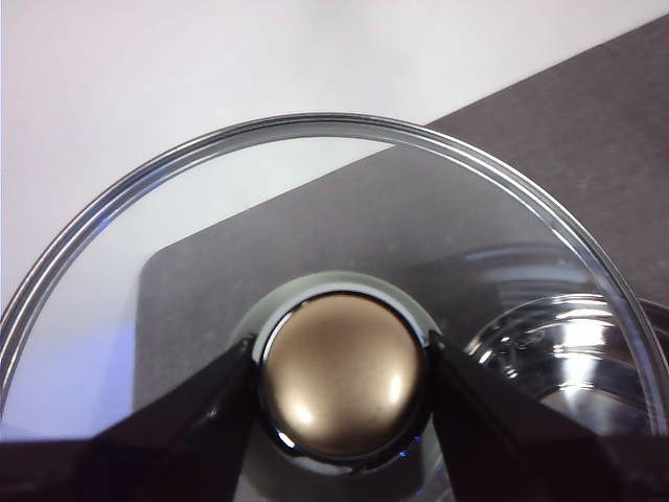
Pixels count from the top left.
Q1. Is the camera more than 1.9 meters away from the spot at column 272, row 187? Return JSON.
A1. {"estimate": false}

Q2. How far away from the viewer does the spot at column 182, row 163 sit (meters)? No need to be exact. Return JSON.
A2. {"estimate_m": 0.16}

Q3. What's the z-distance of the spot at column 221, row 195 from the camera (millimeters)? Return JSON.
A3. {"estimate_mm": 796}

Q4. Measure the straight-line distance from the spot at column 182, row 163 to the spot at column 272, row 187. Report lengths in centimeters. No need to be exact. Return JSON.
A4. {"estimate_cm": 65}

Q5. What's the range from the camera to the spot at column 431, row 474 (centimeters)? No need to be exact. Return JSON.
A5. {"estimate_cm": 12}

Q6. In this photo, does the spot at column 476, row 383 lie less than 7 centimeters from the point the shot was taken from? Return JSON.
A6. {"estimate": false}

